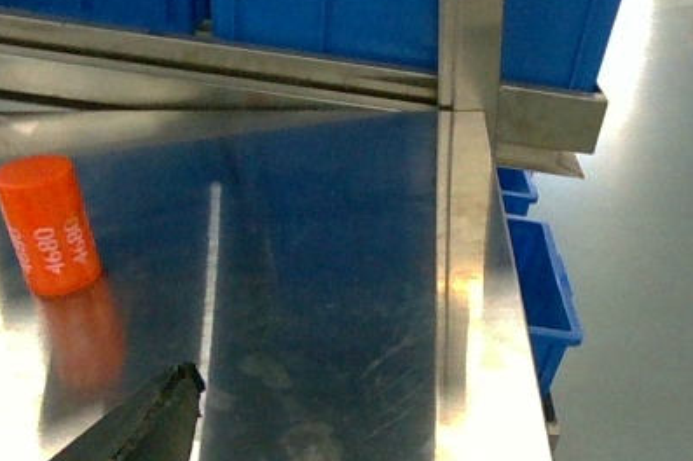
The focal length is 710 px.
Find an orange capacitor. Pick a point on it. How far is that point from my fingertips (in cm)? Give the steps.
Where the fingertips would meet: at (474, 385), depth ≈ 10.1 cm
Orange capacitor: at (44, 227), depth ≈ 44.2 cm
Forward = object depth - fingertip depth = 44.2 - 10.1 = 34.1 cm
Right of the fingertips ≈ -24.1 cm
Down from the fingertips ≈ -2.2 cm
Distance = sqrt(forward^2 + right^2 + down^2) = sqrt(34.1^2 + (-24.1)^2 + (-2.2)^2) = 41.8 cm
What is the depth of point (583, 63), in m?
0.814
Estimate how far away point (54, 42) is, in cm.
77.7
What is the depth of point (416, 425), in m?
0.373
